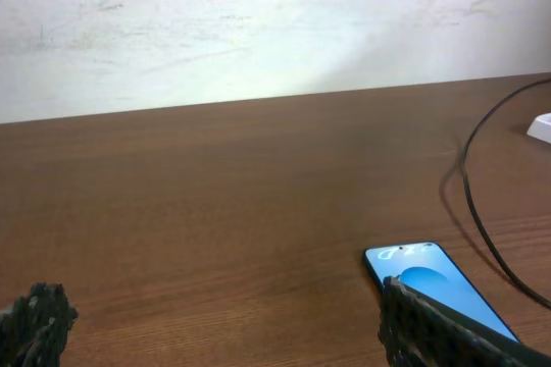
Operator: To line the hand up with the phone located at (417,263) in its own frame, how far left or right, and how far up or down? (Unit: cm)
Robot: Shift 17.2 cm to the right and 12.2 cm down.
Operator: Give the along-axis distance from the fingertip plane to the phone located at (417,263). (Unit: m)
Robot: 0.164 m.
